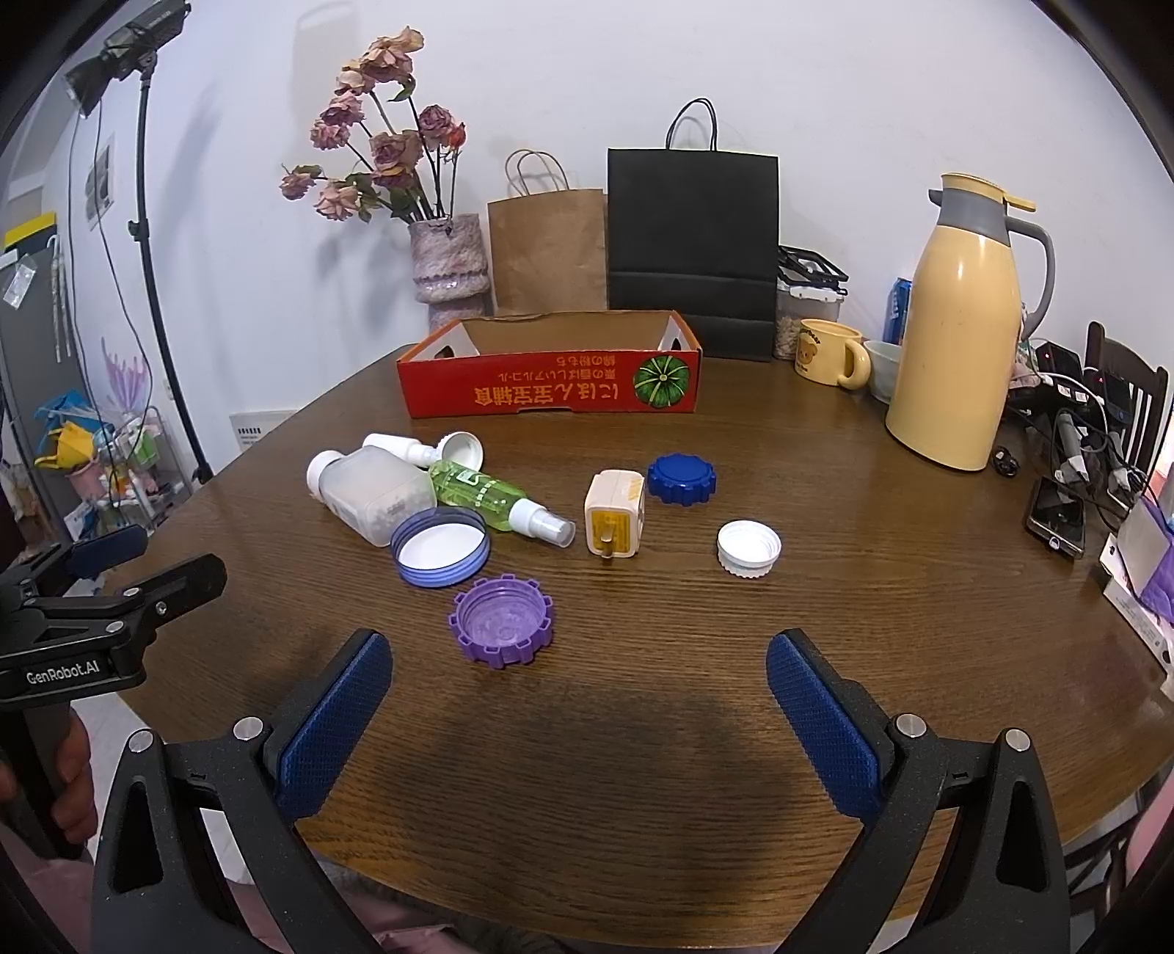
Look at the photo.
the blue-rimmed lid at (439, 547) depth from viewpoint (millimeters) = 292
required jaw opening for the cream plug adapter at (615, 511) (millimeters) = 35
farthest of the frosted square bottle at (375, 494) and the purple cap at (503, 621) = frosted square bottle
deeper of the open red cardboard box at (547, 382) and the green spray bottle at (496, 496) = open red cardboard box
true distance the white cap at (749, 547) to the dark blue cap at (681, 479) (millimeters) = 82
